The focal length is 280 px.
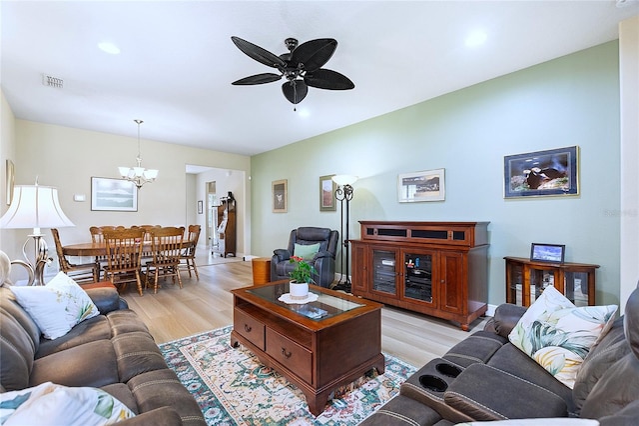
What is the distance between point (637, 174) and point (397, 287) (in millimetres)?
2301

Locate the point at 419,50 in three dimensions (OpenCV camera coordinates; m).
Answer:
(0.94, -1.52, 2.62)

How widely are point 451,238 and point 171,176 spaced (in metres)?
5.60

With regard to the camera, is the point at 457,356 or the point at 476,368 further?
the point at 457,356

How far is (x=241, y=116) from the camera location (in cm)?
434

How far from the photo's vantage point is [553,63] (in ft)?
9.18

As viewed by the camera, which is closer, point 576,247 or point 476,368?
point 476,368

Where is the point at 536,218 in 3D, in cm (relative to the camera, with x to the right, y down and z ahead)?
(225, 6, 290)

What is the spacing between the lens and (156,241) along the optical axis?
4281 mm

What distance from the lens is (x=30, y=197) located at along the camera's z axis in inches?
80.0

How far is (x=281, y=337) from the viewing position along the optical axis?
6.39 ft

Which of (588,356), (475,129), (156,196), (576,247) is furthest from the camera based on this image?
(156,196)

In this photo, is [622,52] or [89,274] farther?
[89,274]

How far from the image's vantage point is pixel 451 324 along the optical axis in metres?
3.05

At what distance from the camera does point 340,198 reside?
4855 mm

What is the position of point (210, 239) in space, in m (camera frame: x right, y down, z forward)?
(-3.68, 0.89, 9.41)

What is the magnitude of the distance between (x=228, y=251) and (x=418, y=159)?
19.5 feet

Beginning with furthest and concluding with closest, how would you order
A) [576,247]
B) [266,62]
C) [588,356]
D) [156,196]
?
[156,196], [576,247], [266,62], [588,356]

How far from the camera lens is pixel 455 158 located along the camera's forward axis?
349cm

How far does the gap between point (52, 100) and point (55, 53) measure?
153 centimetres

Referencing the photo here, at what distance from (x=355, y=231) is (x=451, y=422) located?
3.78 metres

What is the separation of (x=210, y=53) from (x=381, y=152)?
2661 mm

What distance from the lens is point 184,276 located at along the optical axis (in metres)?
5.34
